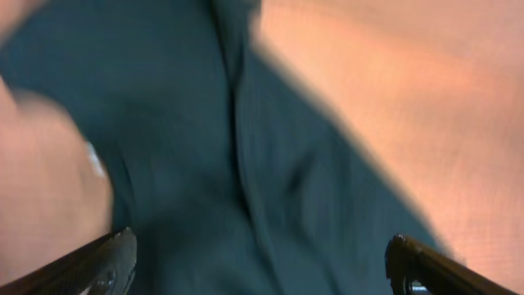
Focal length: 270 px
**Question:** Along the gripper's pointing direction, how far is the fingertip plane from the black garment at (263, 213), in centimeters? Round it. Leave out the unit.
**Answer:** 17

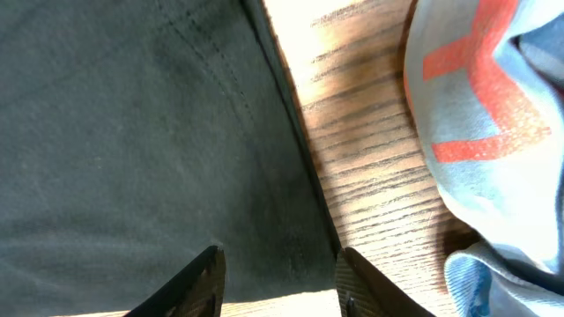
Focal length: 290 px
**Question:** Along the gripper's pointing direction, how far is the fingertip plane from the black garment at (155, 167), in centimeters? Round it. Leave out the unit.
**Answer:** 5

